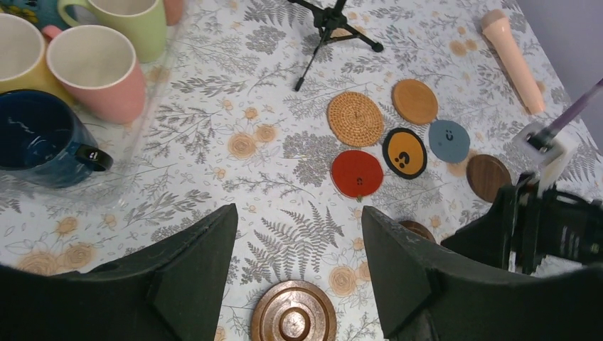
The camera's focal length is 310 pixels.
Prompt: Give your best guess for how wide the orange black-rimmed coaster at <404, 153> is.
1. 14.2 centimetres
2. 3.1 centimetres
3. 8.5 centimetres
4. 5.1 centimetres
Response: 3

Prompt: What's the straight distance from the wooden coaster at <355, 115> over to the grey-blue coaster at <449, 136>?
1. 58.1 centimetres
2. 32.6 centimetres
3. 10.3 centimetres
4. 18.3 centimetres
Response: 4

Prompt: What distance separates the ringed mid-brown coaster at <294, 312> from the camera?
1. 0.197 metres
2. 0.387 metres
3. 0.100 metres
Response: 2

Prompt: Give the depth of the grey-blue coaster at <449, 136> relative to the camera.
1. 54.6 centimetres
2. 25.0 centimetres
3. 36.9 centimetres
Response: 1

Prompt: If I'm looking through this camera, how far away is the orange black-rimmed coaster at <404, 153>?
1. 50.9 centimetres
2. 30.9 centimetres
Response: 1

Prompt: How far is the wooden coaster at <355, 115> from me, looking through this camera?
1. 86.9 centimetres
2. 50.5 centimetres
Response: 2

